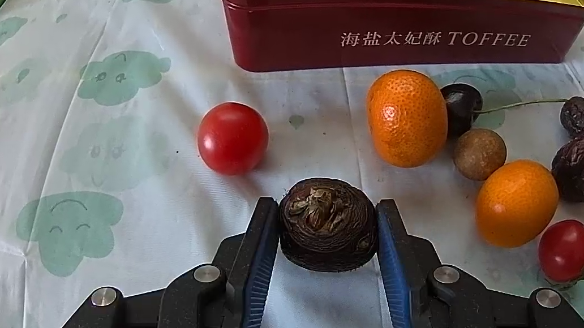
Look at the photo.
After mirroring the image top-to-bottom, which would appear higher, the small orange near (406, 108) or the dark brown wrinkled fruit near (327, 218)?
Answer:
the dark brown wrinkled fruit
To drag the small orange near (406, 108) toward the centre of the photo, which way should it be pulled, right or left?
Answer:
left
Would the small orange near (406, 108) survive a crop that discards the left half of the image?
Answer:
yes
